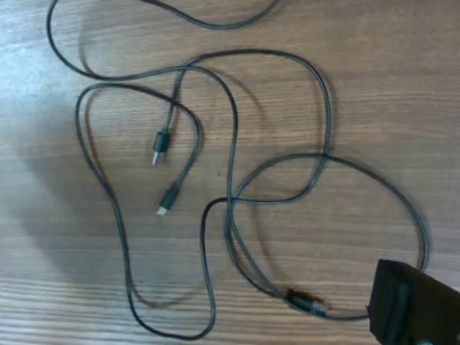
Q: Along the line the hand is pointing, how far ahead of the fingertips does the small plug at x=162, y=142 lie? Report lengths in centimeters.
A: 26.8 cm more.
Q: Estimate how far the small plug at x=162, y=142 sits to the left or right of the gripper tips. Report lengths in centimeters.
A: Should be 0.9 cm to the left.
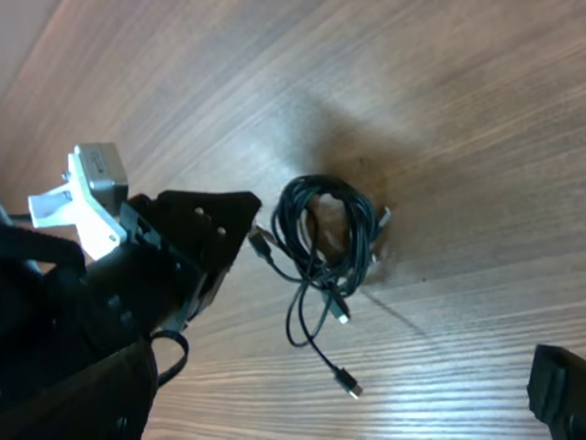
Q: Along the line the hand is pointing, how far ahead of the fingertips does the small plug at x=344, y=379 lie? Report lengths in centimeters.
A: 20.5 cm more.
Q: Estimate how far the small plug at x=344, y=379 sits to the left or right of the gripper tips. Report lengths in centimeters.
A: Should be 0.6 cm to the left.
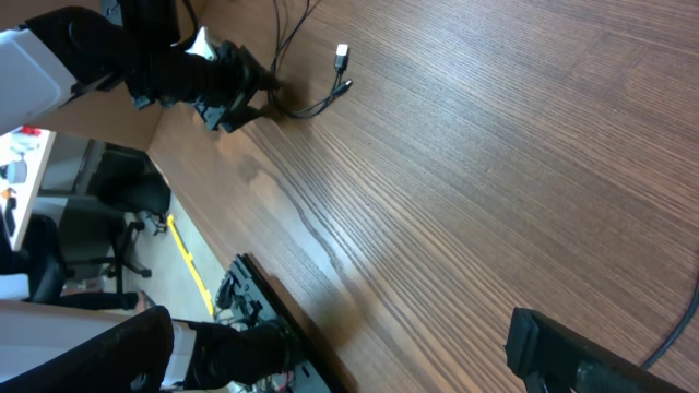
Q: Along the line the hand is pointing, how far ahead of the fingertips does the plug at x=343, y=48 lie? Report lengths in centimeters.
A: 42.9 cm more.
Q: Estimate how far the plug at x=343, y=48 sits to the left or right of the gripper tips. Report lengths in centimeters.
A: Should be 0.6 cm to the left.
